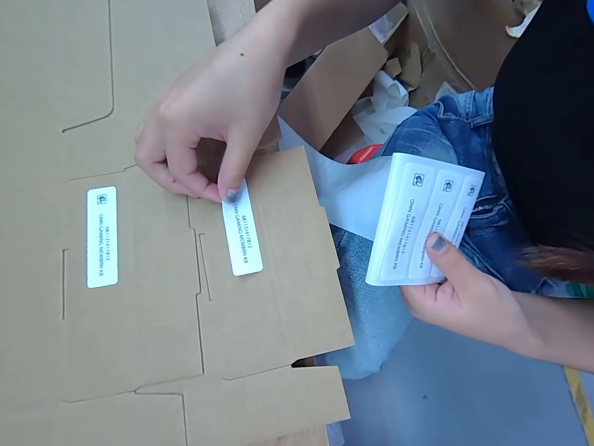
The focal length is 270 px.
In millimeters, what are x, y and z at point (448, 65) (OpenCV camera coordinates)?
(442, -458, 769)

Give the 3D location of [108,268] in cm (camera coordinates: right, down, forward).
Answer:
(-13.9, 3.4, 20.4)

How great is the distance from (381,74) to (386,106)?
0.442 ft

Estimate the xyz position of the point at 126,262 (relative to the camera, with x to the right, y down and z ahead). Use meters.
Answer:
(-0.127, 0.029, 0.205)

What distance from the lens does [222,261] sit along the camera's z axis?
202 mm

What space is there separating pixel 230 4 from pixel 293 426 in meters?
0.396

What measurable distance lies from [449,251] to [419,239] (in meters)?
0.021

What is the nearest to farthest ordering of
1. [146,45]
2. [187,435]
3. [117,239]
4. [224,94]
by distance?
[224,94], [187,435], [117,239], [146,45]

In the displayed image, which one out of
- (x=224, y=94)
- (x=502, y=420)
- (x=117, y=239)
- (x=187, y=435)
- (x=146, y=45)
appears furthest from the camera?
(x=502, y=420)

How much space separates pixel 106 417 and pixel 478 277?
265mm

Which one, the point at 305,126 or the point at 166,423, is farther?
the point at 305,126

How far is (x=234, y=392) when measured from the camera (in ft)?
0.618

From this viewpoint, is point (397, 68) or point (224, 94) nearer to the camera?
point (224, 94)

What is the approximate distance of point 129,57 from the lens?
0.308m

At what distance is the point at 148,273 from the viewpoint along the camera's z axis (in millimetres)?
202

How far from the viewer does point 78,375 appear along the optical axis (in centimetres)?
19.1

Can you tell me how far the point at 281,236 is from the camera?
21.0cm

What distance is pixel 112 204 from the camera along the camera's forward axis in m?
0.215

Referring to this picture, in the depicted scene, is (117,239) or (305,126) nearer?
(117,239)

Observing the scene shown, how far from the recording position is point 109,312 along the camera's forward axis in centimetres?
19.9

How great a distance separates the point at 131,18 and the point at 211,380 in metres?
0.347

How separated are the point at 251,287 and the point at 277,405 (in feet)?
0.264

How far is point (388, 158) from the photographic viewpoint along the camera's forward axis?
1.067 ft
